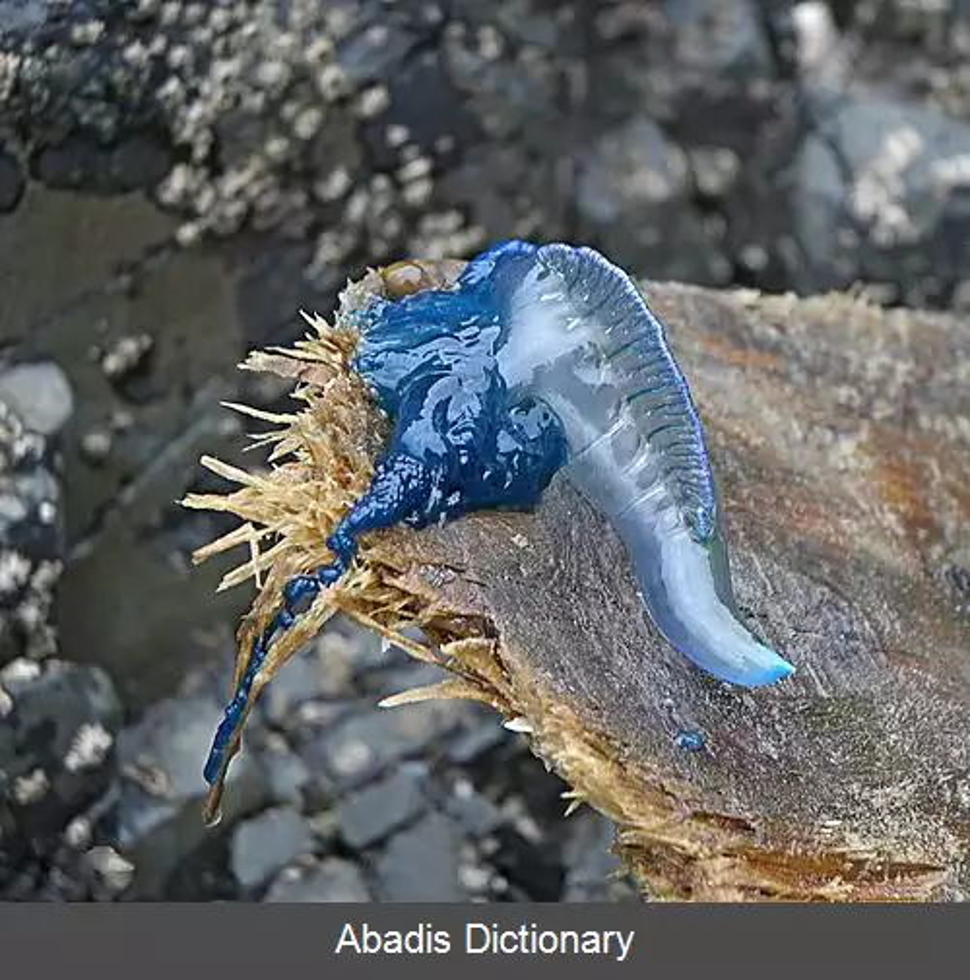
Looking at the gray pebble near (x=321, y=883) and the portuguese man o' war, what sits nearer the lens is the portuguese man o' war.
